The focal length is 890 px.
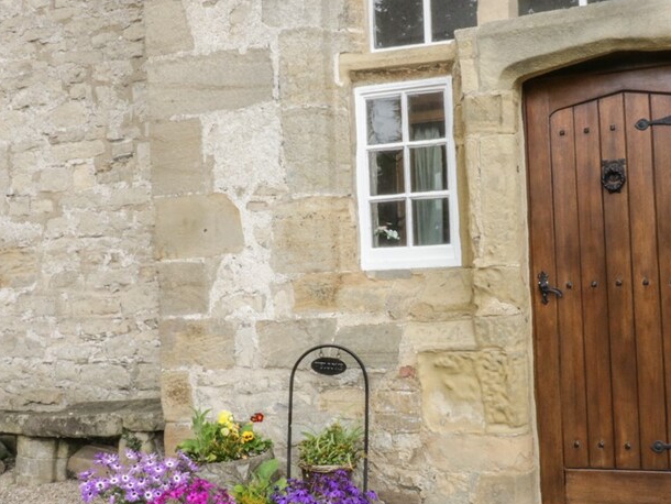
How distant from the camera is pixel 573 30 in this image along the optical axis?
3.99m

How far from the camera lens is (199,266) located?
15.9ft

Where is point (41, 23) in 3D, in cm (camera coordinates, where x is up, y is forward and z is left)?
(162, 659, 206)

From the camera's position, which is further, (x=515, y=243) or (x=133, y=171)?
(x=133, y=171)

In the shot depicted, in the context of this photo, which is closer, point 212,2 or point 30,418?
point 212,2

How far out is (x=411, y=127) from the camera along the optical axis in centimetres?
469

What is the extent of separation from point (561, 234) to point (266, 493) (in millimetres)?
1845

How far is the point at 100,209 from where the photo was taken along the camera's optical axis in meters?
6.35

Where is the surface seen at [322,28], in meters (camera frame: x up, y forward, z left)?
(1.17, 4.68, 0.06)

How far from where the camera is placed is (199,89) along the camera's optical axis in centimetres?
484

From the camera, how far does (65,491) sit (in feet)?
19.3

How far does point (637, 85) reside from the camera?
409cm

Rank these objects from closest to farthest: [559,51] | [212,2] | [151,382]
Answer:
[559,51] < [212,2] < [151,382]

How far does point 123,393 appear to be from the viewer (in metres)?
6.26

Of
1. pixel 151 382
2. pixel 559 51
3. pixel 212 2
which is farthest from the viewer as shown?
pixel 151 382

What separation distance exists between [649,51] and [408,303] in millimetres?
1671

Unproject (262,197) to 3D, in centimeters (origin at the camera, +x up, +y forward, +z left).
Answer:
(28, 468, 37)

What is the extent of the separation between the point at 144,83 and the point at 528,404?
3.48m

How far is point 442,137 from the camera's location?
15.2 feet

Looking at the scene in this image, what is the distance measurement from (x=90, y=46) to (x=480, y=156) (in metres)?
3.38

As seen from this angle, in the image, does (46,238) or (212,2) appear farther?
(46,238)

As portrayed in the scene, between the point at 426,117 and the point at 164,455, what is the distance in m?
2.62

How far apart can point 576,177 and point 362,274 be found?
47.6 inches
